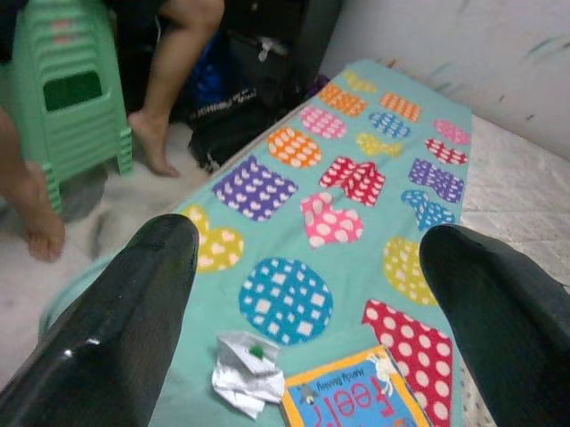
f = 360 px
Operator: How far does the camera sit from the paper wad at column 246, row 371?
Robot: 0.380m
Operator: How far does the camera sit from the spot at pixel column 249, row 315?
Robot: 0.454m
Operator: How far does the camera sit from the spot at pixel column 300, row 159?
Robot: 0.737m
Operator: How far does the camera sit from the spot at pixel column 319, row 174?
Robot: 0.718m
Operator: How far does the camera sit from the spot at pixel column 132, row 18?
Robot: 0.825m
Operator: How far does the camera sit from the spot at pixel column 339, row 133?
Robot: 0.867m
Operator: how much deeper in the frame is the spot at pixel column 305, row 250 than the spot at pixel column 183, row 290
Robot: 0.471m
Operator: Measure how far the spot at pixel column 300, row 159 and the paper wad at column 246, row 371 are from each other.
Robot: 0.456m
